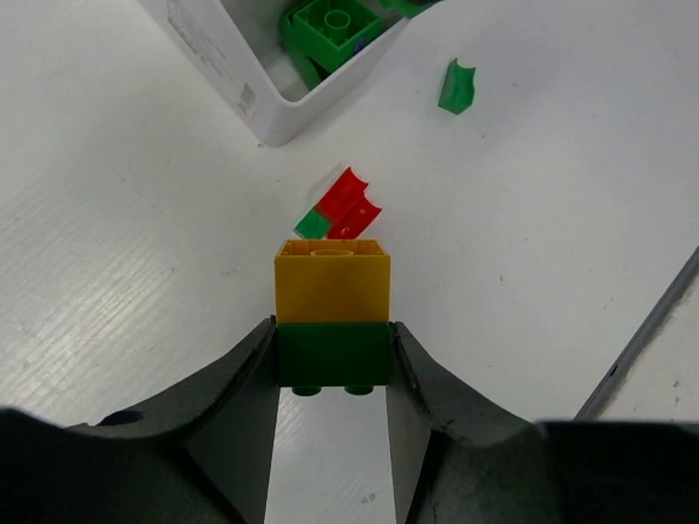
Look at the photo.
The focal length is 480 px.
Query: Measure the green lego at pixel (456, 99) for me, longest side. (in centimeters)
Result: 3.1
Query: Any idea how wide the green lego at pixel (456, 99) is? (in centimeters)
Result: 2.0
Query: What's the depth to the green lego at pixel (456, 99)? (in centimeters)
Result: 30.4
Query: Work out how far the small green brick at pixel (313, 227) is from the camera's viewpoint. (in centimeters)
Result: 27.7
